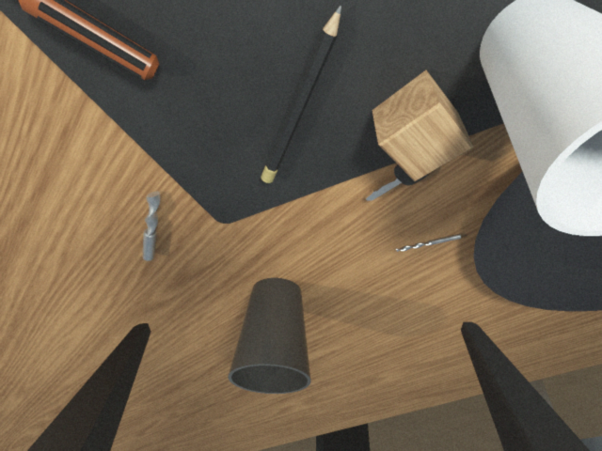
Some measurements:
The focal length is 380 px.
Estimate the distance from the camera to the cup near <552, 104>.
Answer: I'd estimate 5.2 in.
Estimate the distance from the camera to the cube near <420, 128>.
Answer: I'd estimate 7.8 in.
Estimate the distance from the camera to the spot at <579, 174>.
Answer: I'd estimate 6.5 in.
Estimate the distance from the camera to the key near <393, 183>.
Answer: I'd estimate 10.7 in.
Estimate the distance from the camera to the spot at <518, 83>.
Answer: I'd estimate 6.1 in.
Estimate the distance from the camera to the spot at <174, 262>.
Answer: I'd estimate 14.3 in.
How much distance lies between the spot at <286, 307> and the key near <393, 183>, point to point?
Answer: It's about 6.2 in.
